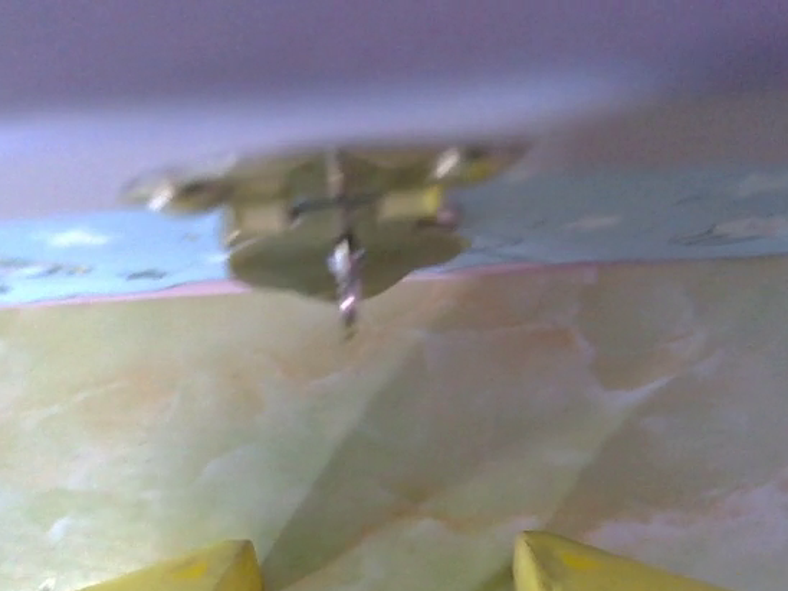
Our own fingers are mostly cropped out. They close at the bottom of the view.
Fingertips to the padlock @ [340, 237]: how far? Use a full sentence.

From the fingertips, the distance to the padlock @ [340, 237] comes to 6.0 cm.

